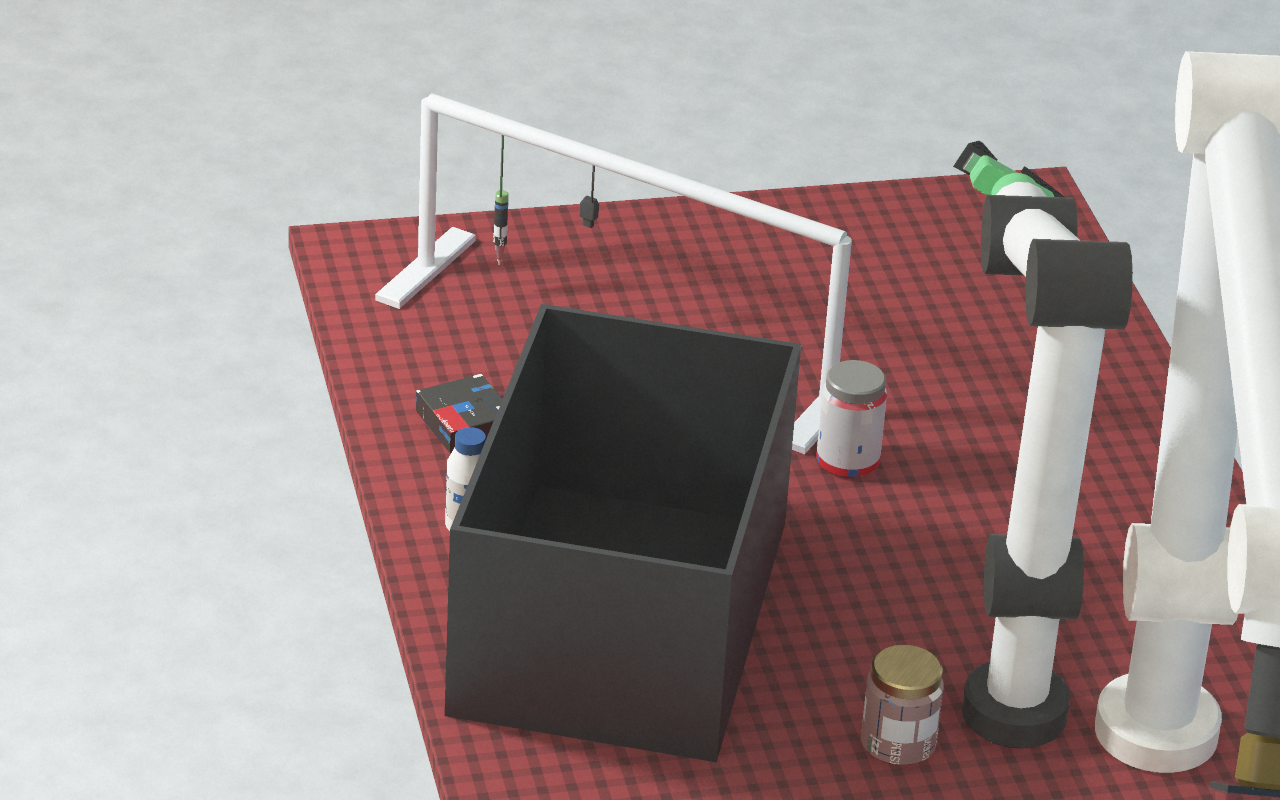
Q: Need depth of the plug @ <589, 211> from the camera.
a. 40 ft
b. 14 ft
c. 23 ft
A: b
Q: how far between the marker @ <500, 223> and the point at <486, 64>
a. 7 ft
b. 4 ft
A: a
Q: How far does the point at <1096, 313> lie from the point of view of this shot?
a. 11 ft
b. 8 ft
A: a
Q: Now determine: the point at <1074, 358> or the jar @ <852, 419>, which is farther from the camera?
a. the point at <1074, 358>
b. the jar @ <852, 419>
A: b
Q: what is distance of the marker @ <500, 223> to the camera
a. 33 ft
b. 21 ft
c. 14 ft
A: c
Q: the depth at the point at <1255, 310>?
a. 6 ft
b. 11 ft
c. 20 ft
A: b
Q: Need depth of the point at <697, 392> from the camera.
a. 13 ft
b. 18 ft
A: a
